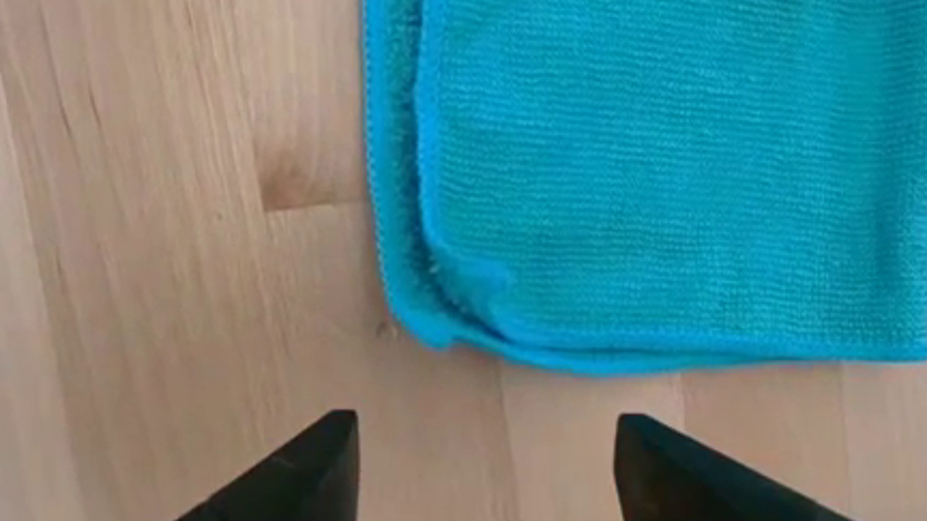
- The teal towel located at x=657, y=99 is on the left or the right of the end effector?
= right
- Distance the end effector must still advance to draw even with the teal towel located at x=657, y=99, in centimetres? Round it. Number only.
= 8
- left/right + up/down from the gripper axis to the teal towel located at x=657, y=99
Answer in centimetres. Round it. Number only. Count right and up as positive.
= [4, 5]
